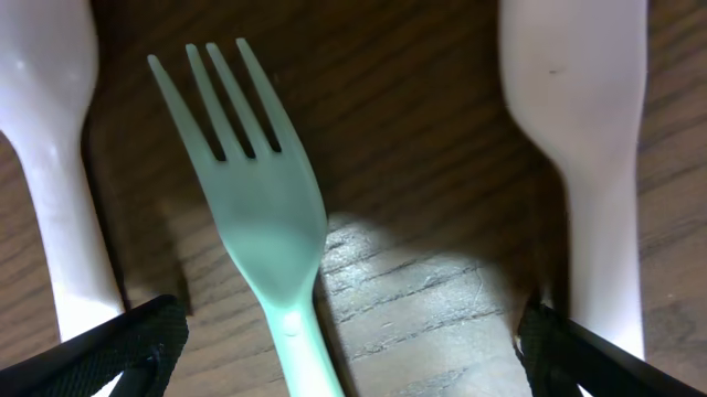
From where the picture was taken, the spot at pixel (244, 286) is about 9.5 cm away.
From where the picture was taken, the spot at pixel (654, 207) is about 8.0 cm away.
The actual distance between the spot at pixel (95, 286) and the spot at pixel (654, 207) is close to 14.1 cm.
